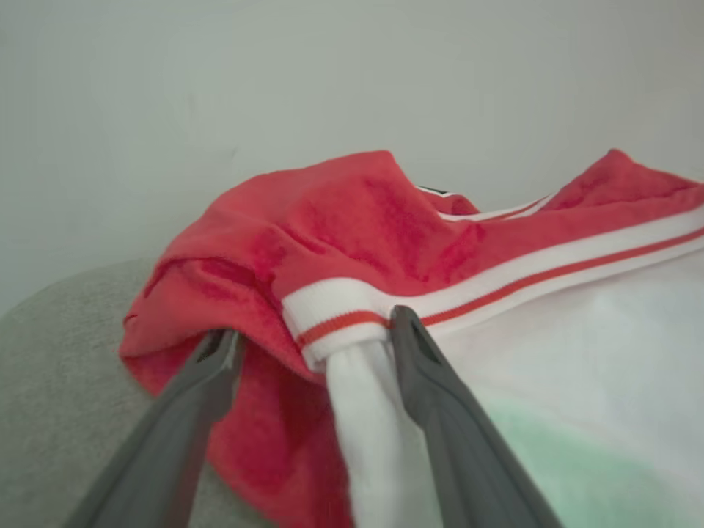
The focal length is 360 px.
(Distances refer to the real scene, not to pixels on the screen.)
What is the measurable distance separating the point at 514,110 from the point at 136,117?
363 millimetres

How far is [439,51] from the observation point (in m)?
0.324

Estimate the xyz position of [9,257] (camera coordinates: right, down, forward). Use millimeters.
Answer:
(-284, -6, 265)

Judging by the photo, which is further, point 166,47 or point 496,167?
point 496,167

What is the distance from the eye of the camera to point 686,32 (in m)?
0.428

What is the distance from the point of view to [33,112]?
0.727 feet

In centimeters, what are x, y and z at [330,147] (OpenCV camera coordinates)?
(-2.1, -10.7, 33.5)

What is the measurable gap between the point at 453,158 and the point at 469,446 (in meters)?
0.381

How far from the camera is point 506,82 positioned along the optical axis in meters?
0.372

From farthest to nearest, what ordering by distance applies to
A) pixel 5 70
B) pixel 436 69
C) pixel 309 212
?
pixel 436 69
pixel 5 70
pixel 309 212

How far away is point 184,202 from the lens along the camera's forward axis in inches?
12.06

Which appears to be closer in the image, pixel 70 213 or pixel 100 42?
pixel 100 42

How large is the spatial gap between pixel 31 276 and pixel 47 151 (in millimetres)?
119

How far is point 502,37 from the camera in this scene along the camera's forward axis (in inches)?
13.39

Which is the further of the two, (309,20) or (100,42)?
(309,20)

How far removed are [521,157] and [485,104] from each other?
0.103m

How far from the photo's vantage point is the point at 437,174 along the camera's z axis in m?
0.407

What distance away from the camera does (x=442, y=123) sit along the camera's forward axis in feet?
1.219

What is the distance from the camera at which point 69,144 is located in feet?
0.794

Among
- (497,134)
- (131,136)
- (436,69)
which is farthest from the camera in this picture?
(497,134)

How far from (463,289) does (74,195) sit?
0.293 m

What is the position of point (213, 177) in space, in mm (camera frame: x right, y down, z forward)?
(-120, -75, 304)

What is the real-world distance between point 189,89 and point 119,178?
0.293ft
